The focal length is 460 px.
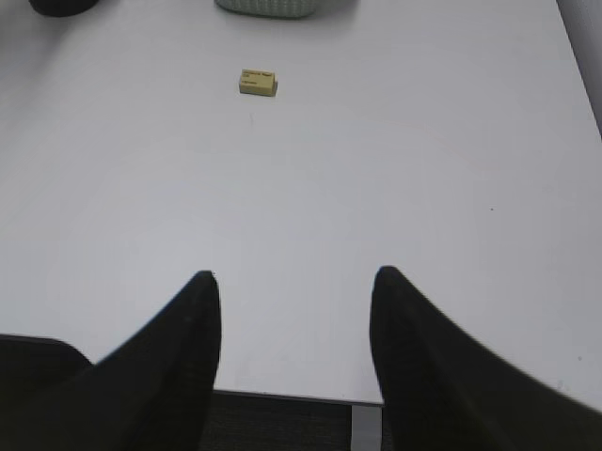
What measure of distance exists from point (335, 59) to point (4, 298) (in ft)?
1.15

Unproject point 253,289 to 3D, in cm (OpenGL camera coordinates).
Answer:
(-3.7, -6.0, -34.0)

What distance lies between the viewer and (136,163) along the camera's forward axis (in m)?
0.40

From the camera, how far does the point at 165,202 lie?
0.38 meters

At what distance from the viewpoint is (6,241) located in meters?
0.35

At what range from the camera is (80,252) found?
0.35 metres

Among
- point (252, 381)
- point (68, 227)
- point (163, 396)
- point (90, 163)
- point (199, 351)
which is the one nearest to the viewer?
point (163, 396)

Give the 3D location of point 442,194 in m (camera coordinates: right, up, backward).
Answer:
(0.117, 0.011, -0.386)

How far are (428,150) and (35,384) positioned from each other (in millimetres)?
347

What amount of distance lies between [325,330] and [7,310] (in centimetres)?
22.5

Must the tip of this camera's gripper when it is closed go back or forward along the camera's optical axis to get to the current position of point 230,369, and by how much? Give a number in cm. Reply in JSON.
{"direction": "forward", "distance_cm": 19.1}

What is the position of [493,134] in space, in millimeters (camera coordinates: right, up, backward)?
(172, 66, -419)

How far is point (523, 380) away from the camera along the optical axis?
0.236ft

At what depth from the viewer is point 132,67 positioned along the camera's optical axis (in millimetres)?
452

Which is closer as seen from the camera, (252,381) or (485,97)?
(252,381)

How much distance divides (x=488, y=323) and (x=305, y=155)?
19.7 centimetres

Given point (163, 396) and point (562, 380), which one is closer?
point (163, 396)

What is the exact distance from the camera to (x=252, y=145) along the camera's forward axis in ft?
1.34

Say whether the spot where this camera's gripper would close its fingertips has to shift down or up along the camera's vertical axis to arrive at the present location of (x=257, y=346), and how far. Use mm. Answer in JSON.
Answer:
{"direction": "down", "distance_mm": 70}

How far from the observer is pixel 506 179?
0.40 m

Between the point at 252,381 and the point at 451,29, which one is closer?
the point at 252,381

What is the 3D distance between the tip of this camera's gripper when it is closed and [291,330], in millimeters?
214

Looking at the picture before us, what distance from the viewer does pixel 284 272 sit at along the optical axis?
348 millimetres

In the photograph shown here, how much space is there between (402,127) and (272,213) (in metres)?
0.15

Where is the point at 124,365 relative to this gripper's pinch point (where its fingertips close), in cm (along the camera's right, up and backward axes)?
(-2.8, -0.1, 4.4)

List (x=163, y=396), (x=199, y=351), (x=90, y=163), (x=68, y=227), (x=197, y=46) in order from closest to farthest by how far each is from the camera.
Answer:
(x=163, y=396) → (x=199, y=351) → (x=68, y=227) → (x=90, y=163) → (x=197, y=46)

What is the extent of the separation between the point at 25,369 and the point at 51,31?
339 mm
